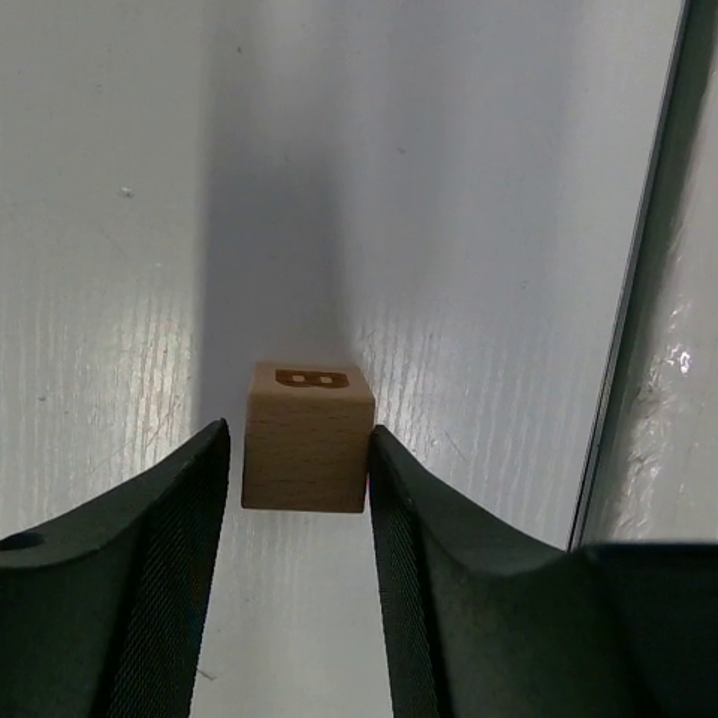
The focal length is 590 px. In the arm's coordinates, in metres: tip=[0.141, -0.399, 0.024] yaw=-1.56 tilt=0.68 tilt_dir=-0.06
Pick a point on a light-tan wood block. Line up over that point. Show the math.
Light-tan wood block: pixel (310, 422)
Where the gripper would land: (296, 432)
Offset right in the image ≈ 0.004 m
Offset up in the image ≈ 0.007 m
Image right, in the arm's axes = (cos(yaw), sin(yaw)) = (cos(-1.56), sin(-1.56)) = (0.011, -1.000)
Image up, in the arm's axes = (-sin(yaw), cos(yaw)) = (1.000, 0.011)
Move = offset right × image right + offset up × image up = 0.004 × (0.011, -1.000) + 0.007 × (1.000, 0.011) = (0.007, -0.004) m
Goal = tip + move = (0.141, -0.399) + (0.007, -0.004) = (0.148, -0.403) m
Distance to move = √(0.007² + (-0.004)²) = 0.008 m
Already lined up (within 0.02 m)? 0.008 < 0.02, so yes
